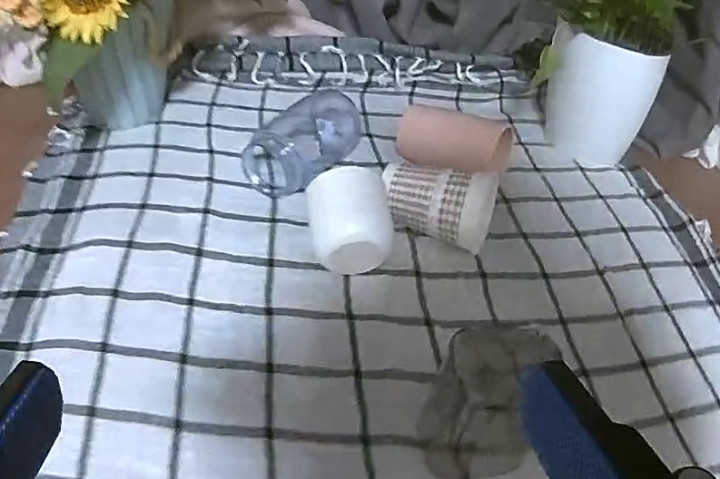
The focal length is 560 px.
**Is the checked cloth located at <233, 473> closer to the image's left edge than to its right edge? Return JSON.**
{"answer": "yes"}

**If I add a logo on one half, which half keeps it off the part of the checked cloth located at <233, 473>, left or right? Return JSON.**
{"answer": "right"}

